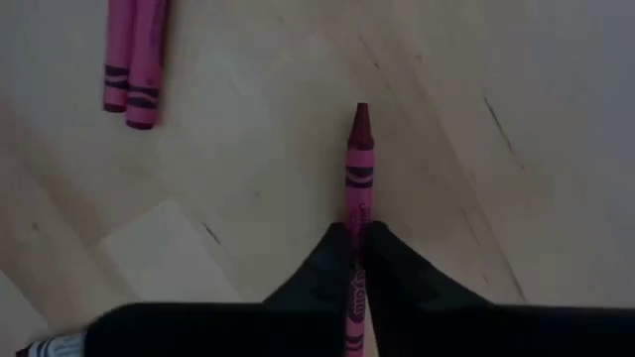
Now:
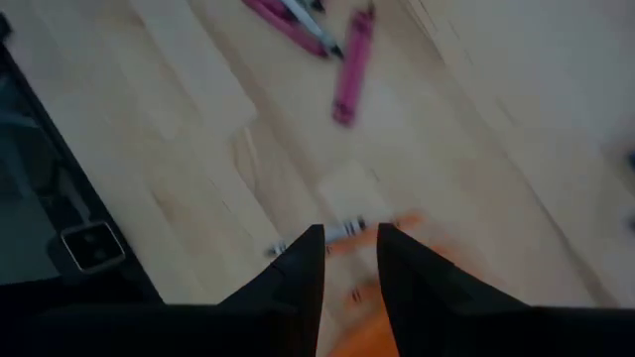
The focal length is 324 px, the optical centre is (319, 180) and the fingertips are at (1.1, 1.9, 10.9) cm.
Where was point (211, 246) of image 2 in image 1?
out of view
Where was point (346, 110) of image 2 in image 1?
[136, 88]
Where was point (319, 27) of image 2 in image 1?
out of view
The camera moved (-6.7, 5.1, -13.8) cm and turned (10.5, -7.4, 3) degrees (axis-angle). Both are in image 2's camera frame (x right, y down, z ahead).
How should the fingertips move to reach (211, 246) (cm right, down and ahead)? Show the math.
Match in image 1: out of view, so can't triangulate
Depth by eye ≈ 30.0 cm
Right of the camera = (x − centre x) × depth ÷ focal length = (211 − 319) × 30.0 ÷ 324 = -10.0 cm
Down from the camera = (y − centre y) × depth ÷ focal length = (246 − 180) × 30.0 ÷ 324 = 6.1 cm
From the fingertips = (right, down, depth) − fingertips = (-10.0, 6.1, 30.0) − (1.1, 1.9, 10.9) = (-11.1, 4.2, 19.1) cm
Between the fingers? no
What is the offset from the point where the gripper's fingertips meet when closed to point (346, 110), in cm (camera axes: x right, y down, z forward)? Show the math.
Match in image 1: (136, 88)
Lens distortion: small
With the camera's turn undone = (136, 88) rotated by (-10.5, 7.4, -3) degrees = (190, 161)
Disparity in x = 190 − 346 = -156 px
Pixels from centre = 190 − 319 = -129 px
Depth = (focal length × move right − pixels from centre × move ahead) ÷ disparity = (324 × (-6.7) − (-129) × (-13.8)) ÷ (-156) = (-2170.8 − 1780.2) ÷ (-156) = -3951 ÷ (-156) = 25.3 cm
Right of the camera = (x − centre x) × depth ÷ focal length = (346 − 319) × 25.3 ÷ 324 = 2.1 cm
Down from the camera = (y − centre y) × depth ÷ focal length = (110 − 180) × 25.3 ÷ 324 = -5.5 cm
From the fingertips = (right, down, depth) − fingertips = (2.1, -5.5, 25.3) − (1.1, 1.9, 10.9) = (1.0, -7.4, 14.4) cm
Between the fingers? no
